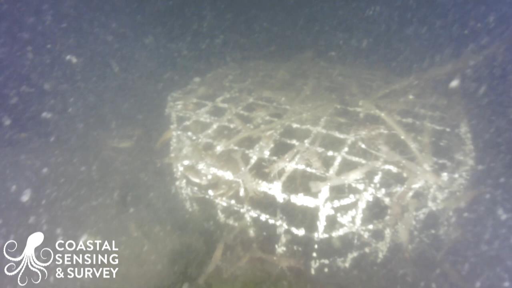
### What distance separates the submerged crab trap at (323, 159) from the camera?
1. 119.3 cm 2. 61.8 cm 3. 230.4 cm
1

